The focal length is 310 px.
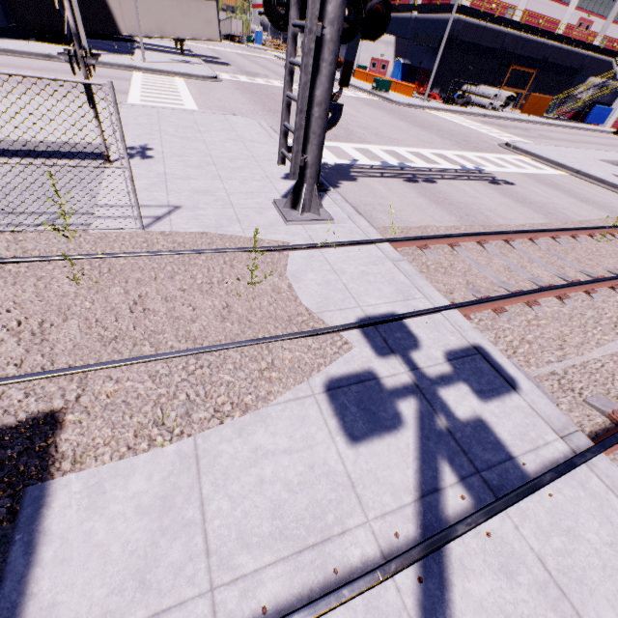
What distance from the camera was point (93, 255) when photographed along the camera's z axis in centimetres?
441

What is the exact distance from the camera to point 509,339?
16.0ft

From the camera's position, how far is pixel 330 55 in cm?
495

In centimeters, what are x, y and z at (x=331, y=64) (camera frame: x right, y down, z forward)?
(37, -399, 504)

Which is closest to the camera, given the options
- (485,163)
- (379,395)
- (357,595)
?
(357,595)

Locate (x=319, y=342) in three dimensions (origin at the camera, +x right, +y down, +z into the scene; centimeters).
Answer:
(13, 43, 397)

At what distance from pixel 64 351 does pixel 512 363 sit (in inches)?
225

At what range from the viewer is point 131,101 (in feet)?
44.0

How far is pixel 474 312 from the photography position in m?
5.16

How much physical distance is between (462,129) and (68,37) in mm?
23785

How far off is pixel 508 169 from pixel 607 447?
15.2 meters

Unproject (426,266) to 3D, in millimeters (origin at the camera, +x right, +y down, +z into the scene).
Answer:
(2348, -860, 6184)

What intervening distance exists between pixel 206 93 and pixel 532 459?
21654 mm

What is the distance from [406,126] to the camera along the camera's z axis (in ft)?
63.4

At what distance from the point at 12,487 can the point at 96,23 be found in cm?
3657

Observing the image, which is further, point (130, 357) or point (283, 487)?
point (130, 357)

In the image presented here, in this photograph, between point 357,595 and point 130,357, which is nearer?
point 357,595

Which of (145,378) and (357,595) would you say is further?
(145,378)

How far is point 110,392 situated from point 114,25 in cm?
3590

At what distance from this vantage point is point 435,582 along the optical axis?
7.63 feet

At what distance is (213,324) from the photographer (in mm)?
3859

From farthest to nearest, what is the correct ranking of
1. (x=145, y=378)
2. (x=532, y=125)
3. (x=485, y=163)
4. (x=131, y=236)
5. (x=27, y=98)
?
1. (x=532, y=125)
2. (x=485, y=163)
3. (x=27, y=98)
4. (x=131, y=236)
5. (x=145, y=378)

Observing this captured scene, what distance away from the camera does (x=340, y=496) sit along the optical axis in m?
2.67
